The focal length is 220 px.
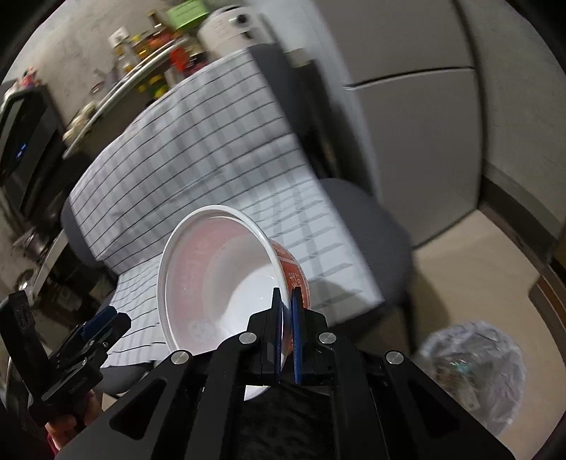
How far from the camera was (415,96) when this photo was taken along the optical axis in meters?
0.369

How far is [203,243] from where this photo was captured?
179 millimetres

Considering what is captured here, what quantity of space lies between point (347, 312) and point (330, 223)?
0.481 ft

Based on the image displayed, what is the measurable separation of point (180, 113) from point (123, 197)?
0.838 ft

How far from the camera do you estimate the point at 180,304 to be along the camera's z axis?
0.180m

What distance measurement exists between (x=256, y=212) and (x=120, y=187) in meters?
0.367

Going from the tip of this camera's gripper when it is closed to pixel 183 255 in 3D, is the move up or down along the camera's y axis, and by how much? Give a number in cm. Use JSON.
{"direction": "up", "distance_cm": 2.4}

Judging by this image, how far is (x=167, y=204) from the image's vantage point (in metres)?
0.479

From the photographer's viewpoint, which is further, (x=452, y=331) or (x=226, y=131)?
(x=226, y=131)

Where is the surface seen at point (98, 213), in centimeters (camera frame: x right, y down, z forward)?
(-53.2, -8.0, 44.8)

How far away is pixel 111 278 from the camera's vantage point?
582mm

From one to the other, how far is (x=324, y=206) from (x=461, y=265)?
617mm

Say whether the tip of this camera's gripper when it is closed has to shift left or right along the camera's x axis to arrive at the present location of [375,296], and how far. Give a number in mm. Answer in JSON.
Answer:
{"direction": "right", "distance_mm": 91}

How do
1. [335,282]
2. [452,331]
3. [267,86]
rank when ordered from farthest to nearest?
[267,86]
[452,331]
[335,282]

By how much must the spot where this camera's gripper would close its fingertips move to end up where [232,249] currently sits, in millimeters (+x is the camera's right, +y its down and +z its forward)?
(-46, -29, 54)

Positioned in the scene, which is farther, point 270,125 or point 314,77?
point 314,77

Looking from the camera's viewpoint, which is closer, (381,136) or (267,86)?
(267,86)

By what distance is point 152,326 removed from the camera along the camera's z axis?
307 mm

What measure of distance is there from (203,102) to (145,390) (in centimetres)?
50.3

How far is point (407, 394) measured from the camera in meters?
0.046

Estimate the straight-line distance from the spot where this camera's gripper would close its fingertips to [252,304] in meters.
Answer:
0.059

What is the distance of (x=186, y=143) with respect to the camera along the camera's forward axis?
0.416 meters

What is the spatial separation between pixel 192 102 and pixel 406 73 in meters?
0.497

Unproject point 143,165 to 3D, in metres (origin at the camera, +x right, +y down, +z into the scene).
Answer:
(-0.338, -0.181, 0.418)

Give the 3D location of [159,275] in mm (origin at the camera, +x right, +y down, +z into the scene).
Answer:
(-114, 31, 172)

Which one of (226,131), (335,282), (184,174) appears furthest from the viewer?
(184,174)

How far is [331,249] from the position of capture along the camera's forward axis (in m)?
0.280
